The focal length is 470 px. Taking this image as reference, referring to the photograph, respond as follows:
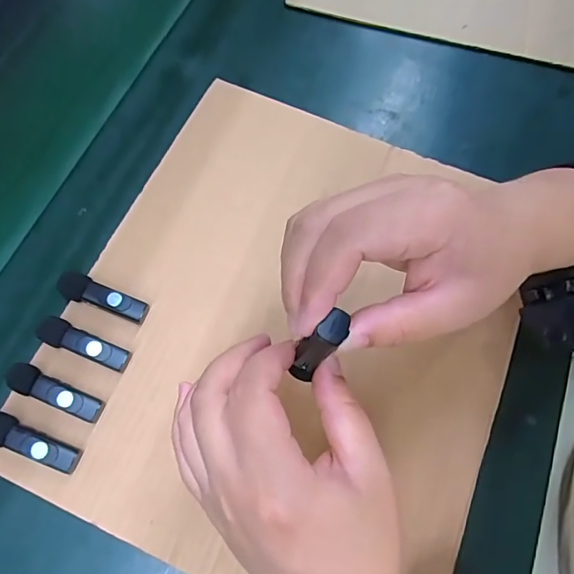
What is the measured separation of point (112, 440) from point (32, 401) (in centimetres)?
5.7

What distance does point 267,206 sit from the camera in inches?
14.70

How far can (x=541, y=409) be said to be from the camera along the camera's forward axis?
1.081 feet

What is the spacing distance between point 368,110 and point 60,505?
38.3cm

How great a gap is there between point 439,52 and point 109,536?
18.82 inches

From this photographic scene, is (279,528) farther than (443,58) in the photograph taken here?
No

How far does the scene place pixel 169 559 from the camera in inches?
11.02

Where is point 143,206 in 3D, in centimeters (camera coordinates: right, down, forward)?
(-11.2, -6.3, 36.1)

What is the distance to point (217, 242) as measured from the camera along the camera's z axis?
1.165 ft

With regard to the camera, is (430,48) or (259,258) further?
(430,48)

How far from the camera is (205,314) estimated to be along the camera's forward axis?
334 millimetres

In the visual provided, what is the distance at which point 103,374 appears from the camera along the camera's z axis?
12.32 inches

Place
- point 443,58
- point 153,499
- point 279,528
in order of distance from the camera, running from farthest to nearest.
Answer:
point 443,58 → point 153,499 → point 279,528

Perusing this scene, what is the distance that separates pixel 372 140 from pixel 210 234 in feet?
0.539

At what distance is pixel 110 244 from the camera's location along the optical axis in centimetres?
34.3

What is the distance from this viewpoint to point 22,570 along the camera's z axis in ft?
0.886

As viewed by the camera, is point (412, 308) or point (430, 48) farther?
point (430, 48)

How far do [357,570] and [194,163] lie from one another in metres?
0.305

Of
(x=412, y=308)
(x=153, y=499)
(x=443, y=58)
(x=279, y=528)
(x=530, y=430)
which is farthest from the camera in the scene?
(x=443, y=58)

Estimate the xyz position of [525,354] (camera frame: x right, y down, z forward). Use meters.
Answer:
(0.159, 0.045, 0.333)

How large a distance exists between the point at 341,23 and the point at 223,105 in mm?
150

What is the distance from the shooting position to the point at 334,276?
0.182 metres

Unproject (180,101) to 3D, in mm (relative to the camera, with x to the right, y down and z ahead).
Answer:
(-92, -160, 403)
